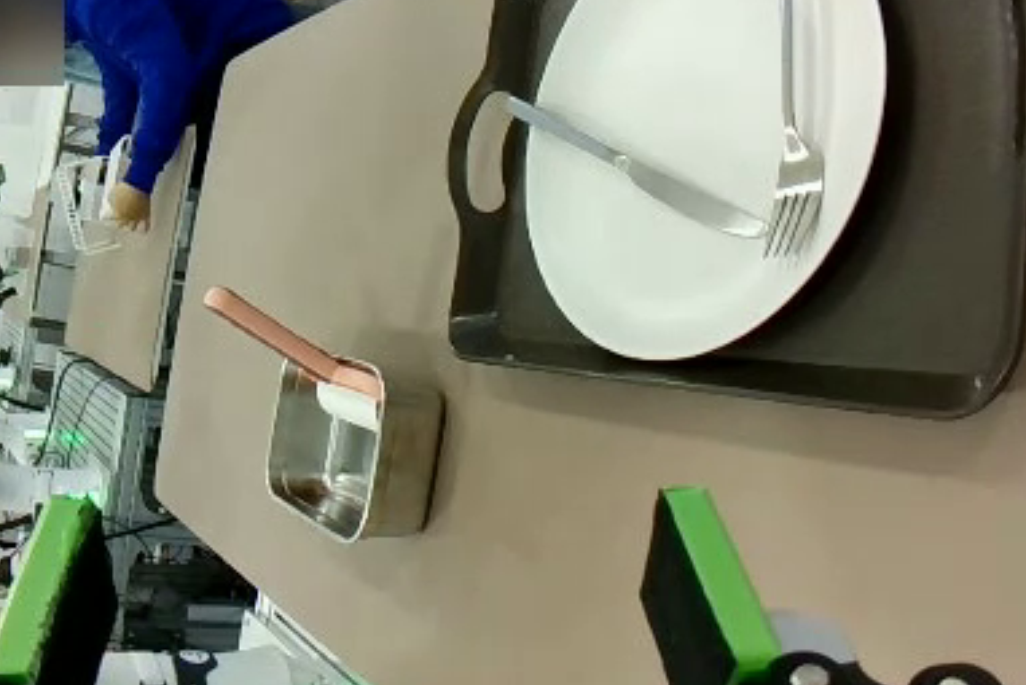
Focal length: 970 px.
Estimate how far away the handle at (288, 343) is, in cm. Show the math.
True size ≈ 14.1 cm
Edges: (205, 294), (378, 397)
Apparent size = √((378 − 205)² + (397 − 294)²) = 201 px
Depth = focal length × true size / apparent size = 970 × 14.1 / 201 = 68.0 cm
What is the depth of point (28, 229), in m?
4.492
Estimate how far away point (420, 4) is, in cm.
83.1
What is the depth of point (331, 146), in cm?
93.7
